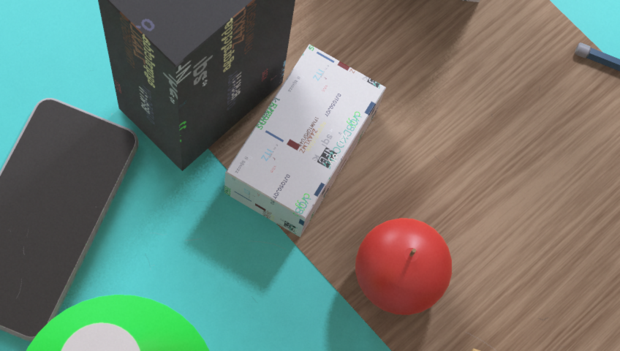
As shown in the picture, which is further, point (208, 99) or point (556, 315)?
point (556, 315)

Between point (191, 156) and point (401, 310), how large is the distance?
0.176 m

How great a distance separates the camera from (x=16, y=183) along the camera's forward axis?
2.407 ft

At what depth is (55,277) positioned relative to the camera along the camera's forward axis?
0.715 metres

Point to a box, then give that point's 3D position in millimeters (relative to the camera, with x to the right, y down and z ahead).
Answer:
[303,140], at (-4, -23, 723)

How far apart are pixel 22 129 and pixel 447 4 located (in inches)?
12.59

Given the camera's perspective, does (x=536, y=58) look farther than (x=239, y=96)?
Yes

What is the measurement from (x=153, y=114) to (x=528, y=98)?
0.274m

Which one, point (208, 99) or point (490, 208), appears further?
point (490, 208)

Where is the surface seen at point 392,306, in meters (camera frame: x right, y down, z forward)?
(0.053, 0.083, 0.698)

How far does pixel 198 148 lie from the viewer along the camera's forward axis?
2.440 feet

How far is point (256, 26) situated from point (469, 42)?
0.217m

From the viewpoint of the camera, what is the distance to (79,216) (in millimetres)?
730

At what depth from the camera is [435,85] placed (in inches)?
31.22

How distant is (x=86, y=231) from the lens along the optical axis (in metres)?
0.727

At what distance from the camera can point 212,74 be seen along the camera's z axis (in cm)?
65.2

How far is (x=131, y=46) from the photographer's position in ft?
2.075

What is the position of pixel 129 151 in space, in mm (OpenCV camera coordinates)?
(-123, -16, 748)
